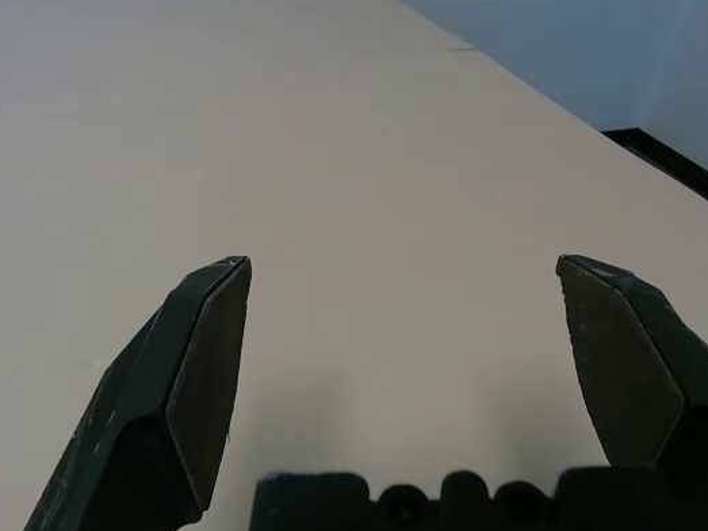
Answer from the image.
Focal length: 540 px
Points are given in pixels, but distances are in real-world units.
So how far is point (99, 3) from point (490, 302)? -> 0.519 meters
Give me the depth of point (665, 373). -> 0.081 meters
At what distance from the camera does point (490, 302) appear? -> 0.217 meters
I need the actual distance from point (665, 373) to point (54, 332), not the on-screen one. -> 0.190 meters
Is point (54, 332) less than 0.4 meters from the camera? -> yes
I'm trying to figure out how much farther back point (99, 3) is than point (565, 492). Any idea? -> 0.467 meters
